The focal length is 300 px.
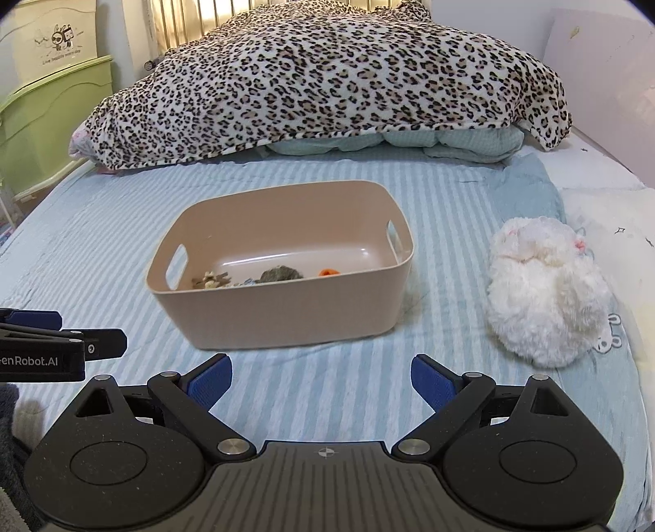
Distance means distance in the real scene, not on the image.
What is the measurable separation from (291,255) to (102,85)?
4.794 ft

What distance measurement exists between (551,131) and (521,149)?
0.357 ft

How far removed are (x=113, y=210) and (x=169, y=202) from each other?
0.180m

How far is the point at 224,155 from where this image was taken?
75.5 centimetres

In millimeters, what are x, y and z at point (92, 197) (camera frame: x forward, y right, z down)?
(695, -708, -271)

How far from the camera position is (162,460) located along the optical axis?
48mm

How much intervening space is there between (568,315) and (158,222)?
0.702 metres

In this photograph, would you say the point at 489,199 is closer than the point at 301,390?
No

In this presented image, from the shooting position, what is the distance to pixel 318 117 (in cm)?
63.0

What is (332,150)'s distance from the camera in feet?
2.451

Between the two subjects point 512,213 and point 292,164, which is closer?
point 512,213

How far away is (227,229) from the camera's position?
0.445 meters

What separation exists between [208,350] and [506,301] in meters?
0.353

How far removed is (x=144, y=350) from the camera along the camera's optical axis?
35.4 centimetres

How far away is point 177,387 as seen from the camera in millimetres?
80

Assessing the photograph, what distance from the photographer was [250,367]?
33.8cm

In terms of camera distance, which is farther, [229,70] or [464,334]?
[229,70]

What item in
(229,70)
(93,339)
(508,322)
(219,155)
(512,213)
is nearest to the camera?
(93,339)

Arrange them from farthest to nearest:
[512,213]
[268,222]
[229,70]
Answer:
1. [229,70]
2. [512,213]
3. [268,222]

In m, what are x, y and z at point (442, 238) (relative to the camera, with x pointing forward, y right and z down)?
(0.475, 0.190, -0.080)

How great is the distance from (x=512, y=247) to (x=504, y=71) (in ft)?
1.572

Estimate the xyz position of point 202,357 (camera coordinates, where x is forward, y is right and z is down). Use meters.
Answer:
(0.349, -0.154, 0.088)

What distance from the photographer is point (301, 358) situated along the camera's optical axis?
34.4cm
